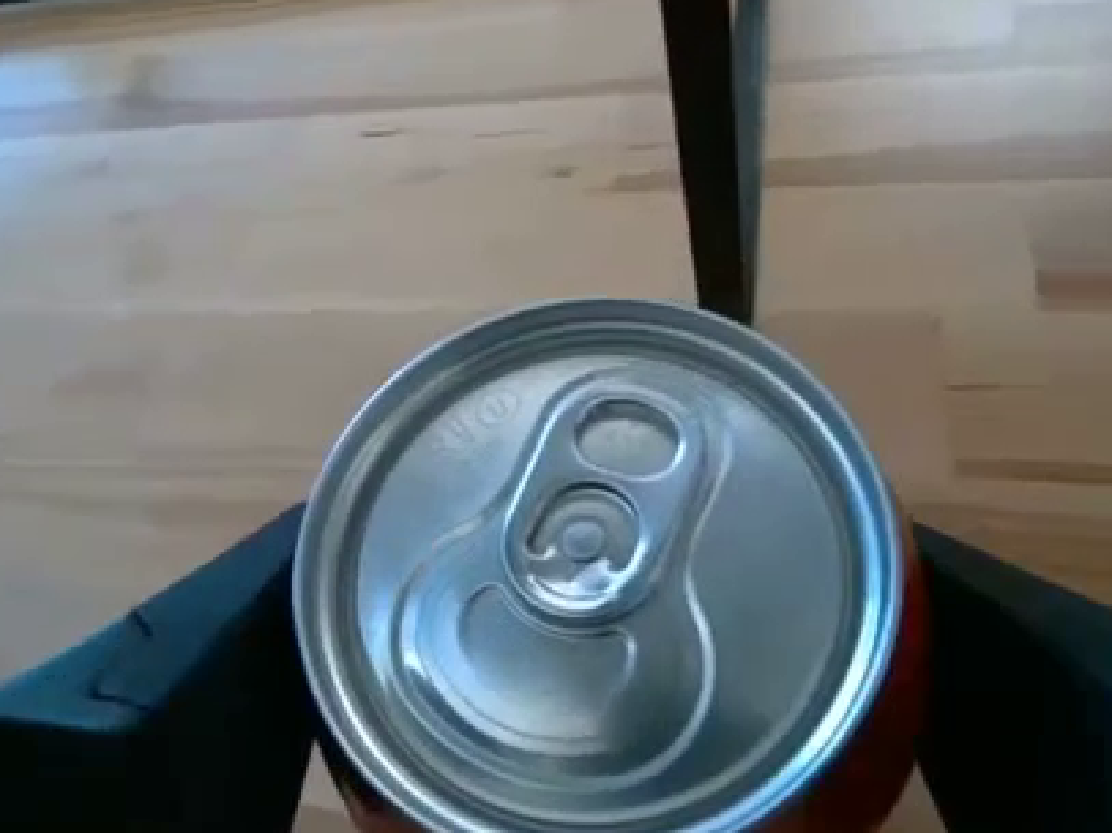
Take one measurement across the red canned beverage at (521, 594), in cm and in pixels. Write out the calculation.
Real span ≈ 5.6 cm
Edge pixels: (296, 594), (919, 594)
Span in pixels = 919 − 296 = 623 px
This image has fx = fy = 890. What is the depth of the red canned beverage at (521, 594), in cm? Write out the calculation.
Distance = focal length × real span / span in pixels = 890 × 5.6 / 623 = 8.0 cm
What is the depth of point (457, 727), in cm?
7.6
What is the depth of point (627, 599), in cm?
8.0
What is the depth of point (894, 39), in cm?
27.7
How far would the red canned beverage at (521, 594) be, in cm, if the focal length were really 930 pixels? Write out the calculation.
Distance = focal length × real span / span in pixels = 930 × 5.6 / 623 = 8.4 cm
